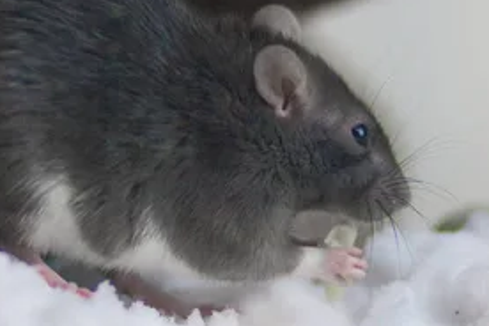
1. Guess how far the food bit in paw at pixel (x=342, y=247) is from the lens. Reply in plain English.
Close to 0.359 metres.
2. Tell me how wide the food bit in paw at pixel (x=342, y=247) is. Reply in plain English.
Just about 0.009 metres.
